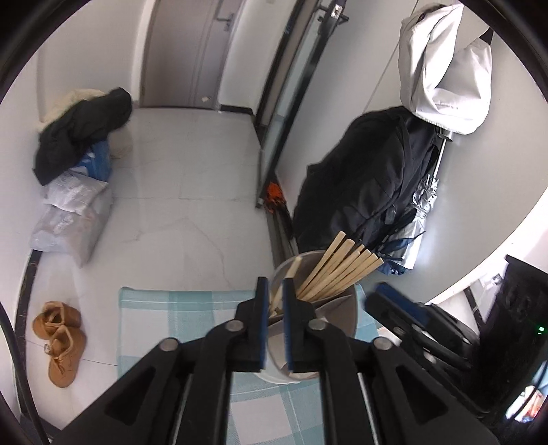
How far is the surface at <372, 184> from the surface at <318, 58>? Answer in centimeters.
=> 54.4 cm.
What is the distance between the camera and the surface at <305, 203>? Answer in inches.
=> 23.6 in.
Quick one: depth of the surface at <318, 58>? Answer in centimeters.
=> 52.2 cm.
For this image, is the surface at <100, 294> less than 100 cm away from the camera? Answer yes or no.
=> Yes.
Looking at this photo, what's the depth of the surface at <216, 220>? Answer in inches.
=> 38.0 in.
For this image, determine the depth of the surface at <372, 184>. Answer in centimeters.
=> 33.3 cm.
